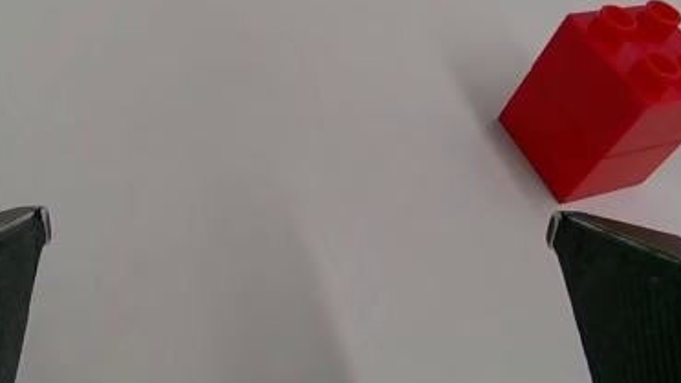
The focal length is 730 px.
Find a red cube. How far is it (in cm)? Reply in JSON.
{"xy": [619, 101], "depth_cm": 16.6}
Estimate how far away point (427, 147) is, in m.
0.184
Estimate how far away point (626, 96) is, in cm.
16.4
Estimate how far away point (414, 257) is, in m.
0.160
